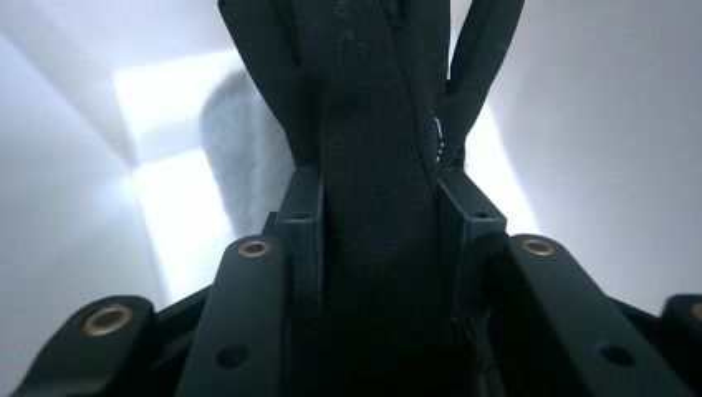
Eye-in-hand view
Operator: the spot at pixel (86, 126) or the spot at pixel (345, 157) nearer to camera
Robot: spot at pixel (345, 157)
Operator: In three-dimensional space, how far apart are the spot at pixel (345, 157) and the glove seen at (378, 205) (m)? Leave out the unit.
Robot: 0.015
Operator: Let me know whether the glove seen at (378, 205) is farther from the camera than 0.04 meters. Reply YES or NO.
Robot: YES
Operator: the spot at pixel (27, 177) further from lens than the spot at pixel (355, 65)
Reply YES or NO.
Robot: YES
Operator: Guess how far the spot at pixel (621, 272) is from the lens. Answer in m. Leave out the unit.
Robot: 0.211
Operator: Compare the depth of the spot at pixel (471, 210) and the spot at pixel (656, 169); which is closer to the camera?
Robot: spot at pixel (471, 210)
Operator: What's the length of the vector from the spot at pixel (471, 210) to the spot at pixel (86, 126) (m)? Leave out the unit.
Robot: 0.212
